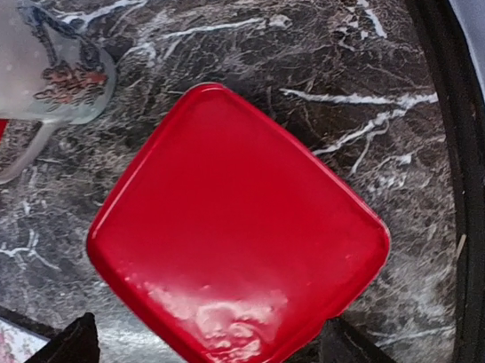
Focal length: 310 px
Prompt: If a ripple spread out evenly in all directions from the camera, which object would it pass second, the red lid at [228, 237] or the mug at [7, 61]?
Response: the red lid

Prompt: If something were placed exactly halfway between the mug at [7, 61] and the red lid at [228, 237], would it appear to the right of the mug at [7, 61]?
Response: yes

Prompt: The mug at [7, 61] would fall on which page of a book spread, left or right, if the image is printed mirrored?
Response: right

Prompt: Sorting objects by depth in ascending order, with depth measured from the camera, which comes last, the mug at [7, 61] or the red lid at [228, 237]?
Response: the red lid

